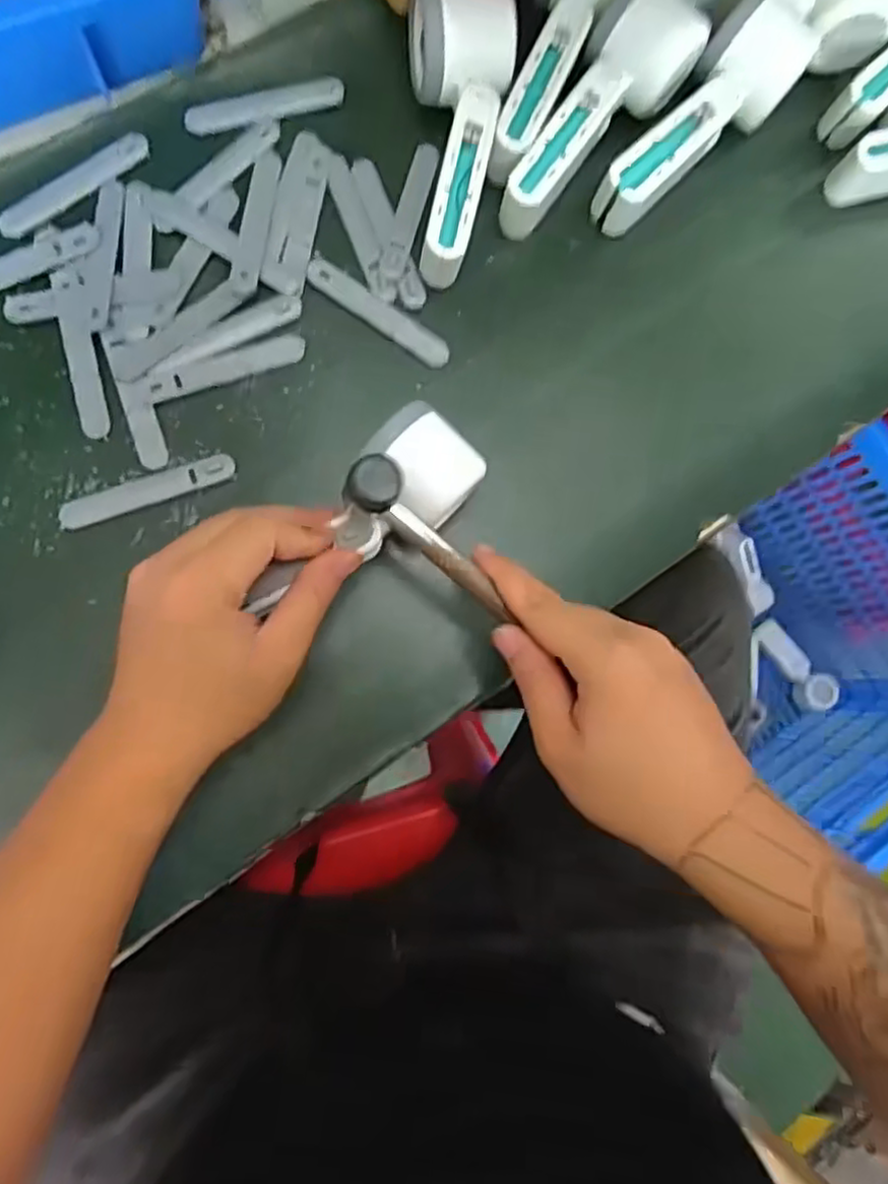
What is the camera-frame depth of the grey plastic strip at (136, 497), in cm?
40.1
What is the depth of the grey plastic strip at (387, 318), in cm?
42.4
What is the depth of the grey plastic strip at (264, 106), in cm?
43.0
